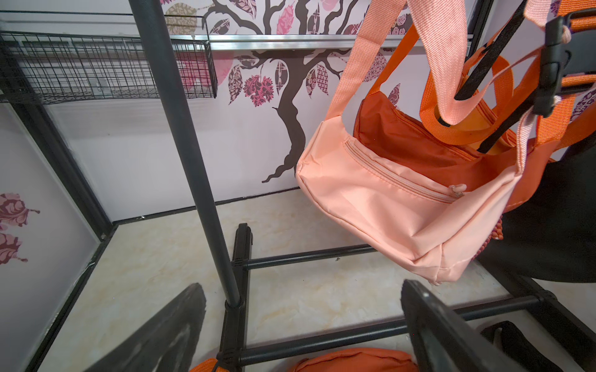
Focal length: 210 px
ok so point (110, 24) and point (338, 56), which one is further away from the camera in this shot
point (338, 56)
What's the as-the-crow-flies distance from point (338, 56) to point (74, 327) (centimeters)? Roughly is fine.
around 83 centimeters
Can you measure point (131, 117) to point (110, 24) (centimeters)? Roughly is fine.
around 18 centimeters
